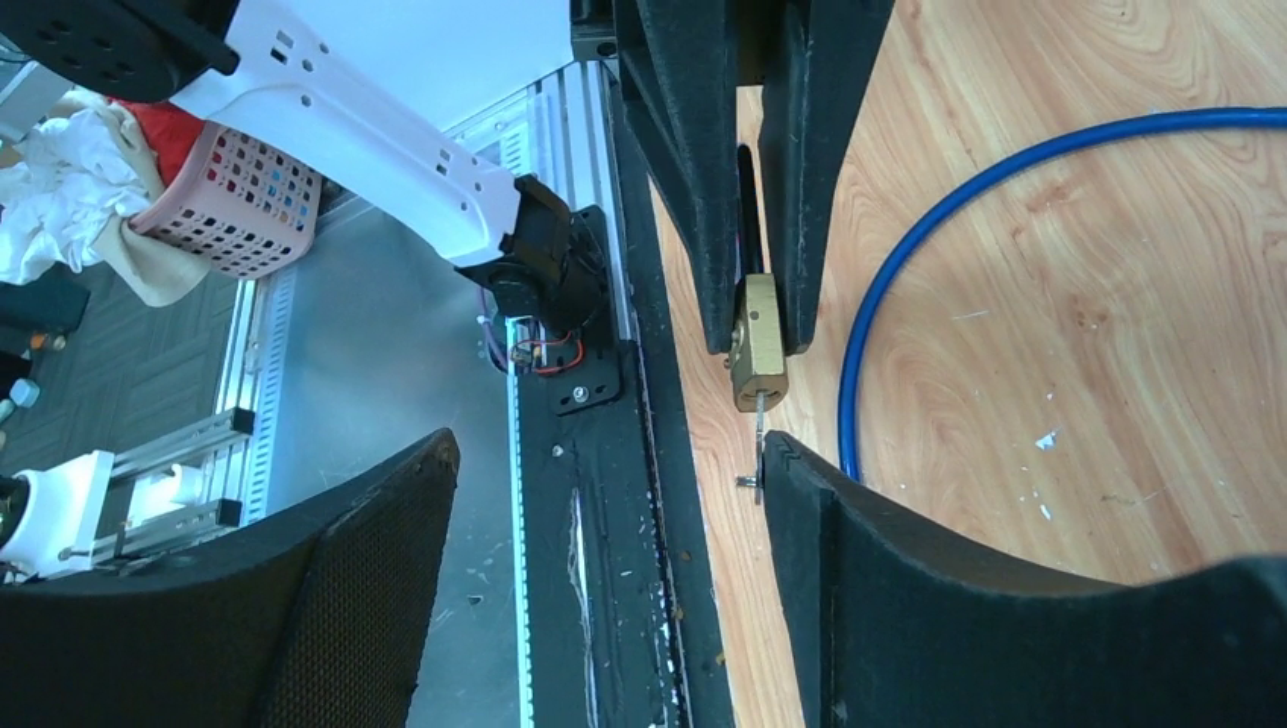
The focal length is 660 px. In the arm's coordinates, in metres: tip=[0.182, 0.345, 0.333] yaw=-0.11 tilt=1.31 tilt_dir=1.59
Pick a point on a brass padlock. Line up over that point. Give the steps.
Brass padlock: at (759, 352)
Spot straight below the gripper: (853, 575)
Gap right in the image ≈ 0.034 m (measured in the arm's xy plane; from this camera angle, the point appears left of the landing spot)
Gap up in the image ≈ 0.019 m
Image right, in the arm's axes = (cos(yaw), sin(yaw)) = (cos(-0.11), sin(-0.11)) = (0.994, -0.110)
Image up, in the arm's axes = (-sin(yaw), cos(yaw)) = (0.110, 0.994)
Move = gap right · image right + gap up · image up = 0.034 · (0.994, -0.110) + 0.019 · (0.110, 0.994) = (0.036, 0.015) m
Goal = tip + move = (0.182, 0.345) + (0.036, 0.015) = (0.218, 0.360) m
Distance to move = √(0.036² + 0.015²) = 0.039 m
Lined up before moving (within 0.02 m)? 0.039 ≥ 0.02, so no
